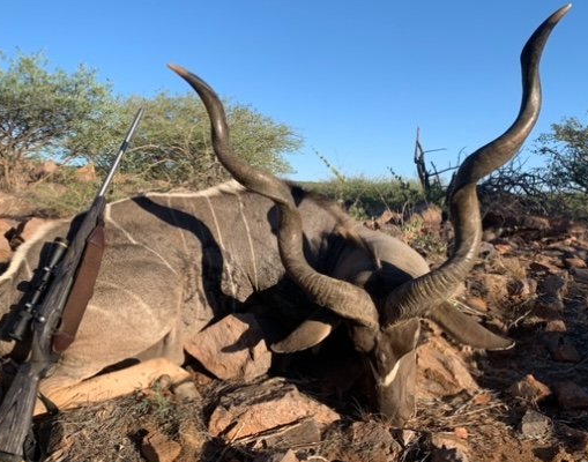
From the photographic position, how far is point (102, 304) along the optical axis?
3.38 metres

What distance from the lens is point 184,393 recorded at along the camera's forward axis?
3239 millimetres

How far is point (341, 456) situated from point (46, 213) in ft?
16.1

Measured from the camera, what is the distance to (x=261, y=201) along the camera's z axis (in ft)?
13.5

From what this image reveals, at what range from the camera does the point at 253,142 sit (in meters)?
10.4

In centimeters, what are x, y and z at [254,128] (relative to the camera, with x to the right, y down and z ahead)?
(-76, -196, 1084)

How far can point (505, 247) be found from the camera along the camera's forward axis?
534 centimetres

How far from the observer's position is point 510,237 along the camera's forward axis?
5.95m

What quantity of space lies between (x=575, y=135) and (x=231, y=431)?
9.63m

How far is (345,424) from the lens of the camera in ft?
9.80

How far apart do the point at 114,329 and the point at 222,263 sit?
84cm

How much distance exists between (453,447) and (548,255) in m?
3.07

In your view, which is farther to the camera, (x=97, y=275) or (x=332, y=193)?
(x=332, y=193)

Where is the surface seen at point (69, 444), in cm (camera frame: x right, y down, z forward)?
(-110, 105, 278)

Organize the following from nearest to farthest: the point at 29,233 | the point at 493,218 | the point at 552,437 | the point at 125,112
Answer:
the point at 552,437 → the point at 29,233 → the point at 493,218 → the point at 125,112

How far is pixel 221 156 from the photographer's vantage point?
313 cm

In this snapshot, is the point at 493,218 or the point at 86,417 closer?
the point at 86,417

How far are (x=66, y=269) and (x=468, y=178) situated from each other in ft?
7.25

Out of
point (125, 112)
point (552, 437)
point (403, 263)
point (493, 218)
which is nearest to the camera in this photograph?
point (552, 437)

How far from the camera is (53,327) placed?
9.96 feet

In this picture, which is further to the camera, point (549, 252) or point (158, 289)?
point (549, 252)

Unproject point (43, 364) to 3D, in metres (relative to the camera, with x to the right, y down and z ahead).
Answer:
(-1.30, 0.69, 2.91)

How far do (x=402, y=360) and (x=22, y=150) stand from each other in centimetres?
761
